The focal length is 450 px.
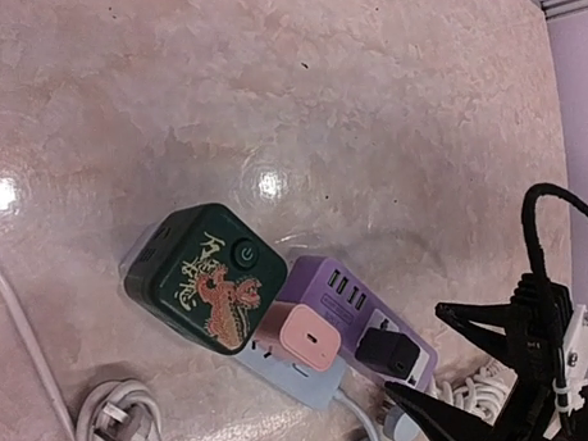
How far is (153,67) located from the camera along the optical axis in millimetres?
277

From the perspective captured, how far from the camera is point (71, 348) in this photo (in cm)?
23.7

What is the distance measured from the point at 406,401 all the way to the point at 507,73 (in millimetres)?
476

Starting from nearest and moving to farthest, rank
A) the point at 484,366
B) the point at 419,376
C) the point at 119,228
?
1. the point at 119,228
2. the point at 419,376
3. the point at 484,366

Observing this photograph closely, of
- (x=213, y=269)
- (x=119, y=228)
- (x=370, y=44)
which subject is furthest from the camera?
(x=370, y=44)

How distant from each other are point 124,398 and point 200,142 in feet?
0.547

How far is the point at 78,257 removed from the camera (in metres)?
0.245

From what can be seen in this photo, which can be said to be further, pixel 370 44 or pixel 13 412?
pixel 370 44

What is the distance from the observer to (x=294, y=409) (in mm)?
322

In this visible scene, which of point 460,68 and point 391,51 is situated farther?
point 460,68

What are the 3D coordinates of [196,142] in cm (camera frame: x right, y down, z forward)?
(-6.4, -5.1, 29.2)

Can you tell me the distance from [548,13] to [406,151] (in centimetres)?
58.2

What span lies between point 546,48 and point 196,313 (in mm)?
727

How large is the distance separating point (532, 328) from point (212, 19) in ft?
0.927

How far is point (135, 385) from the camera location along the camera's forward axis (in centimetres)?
24.4

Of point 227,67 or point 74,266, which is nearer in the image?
point 74,266

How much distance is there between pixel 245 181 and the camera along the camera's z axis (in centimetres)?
31.2

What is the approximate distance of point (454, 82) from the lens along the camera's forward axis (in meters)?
0.465

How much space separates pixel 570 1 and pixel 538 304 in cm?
76.8

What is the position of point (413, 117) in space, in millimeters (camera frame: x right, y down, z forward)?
(113, -100, 419)

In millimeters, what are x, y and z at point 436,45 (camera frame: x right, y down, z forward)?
(150, -192, 451)

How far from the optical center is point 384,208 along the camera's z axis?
0.388m

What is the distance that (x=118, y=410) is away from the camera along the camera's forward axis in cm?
22.7
